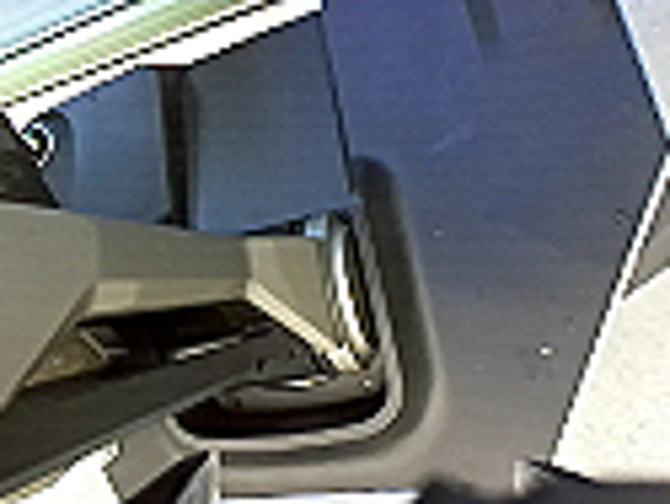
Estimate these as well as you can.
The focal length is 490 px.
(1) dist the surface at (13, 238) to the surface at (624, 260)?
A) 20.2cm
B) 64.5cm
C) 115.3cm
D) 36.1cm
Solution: D
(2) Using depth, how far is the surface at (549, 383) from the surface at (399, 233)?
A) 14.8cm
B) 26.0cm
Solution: A
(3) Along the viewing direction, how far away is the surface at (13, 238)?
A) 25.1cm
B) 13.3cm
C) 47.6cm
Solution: B
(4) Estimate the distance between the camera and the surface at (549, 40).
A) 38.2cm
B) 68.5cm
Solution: A
